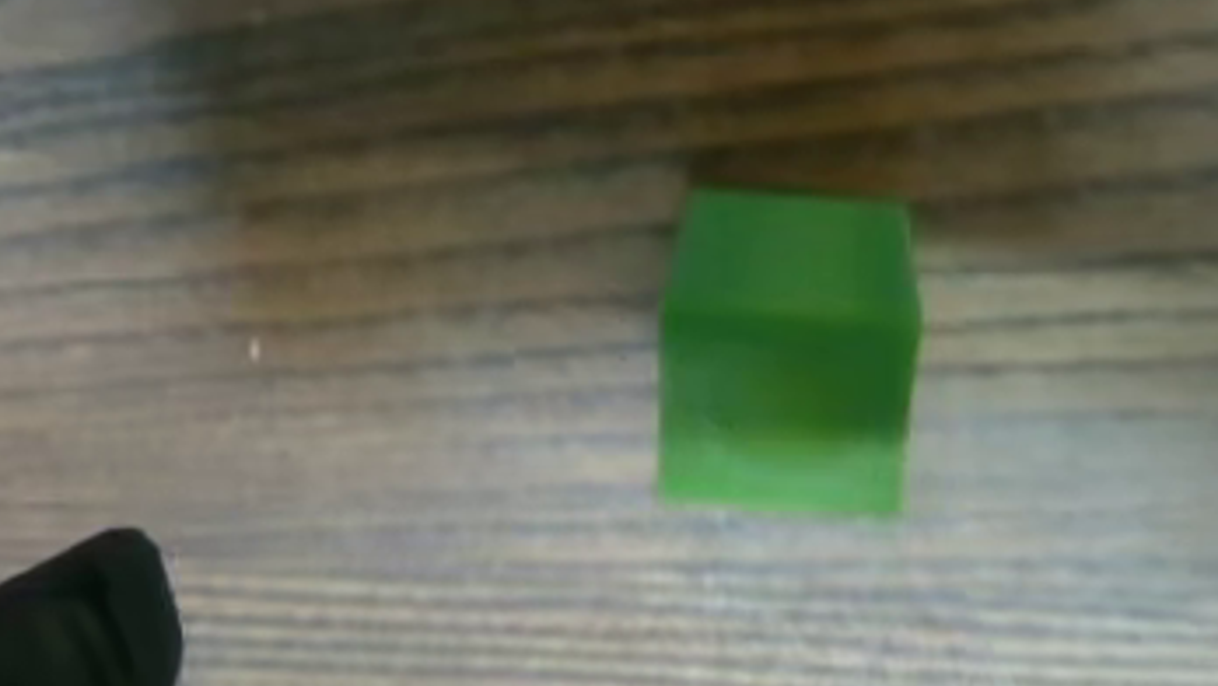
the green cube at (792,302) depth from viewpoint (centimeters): 11.4
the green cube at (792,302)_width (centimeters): 2.5
